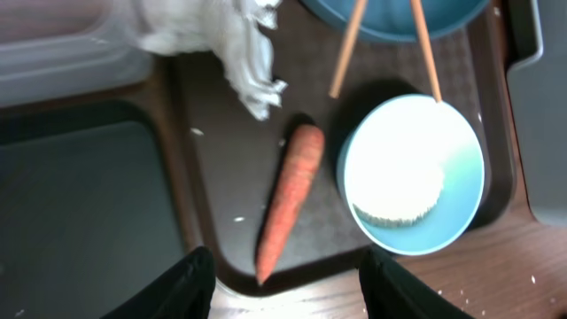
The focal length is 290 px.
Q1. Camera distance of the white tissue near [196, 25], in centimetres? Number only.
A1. 19.6

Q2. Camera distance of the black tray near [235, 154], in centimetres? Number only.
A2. 23.2

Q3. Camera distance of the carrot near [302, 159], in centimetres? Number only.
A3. 21.7

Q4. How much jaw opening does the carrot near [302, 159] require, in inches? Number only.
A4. 0.9

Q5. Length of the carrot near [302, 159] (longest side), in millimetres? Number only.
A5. 126

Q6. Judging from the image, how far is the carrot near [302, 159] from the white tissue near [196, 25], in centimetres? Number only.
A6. 12.0

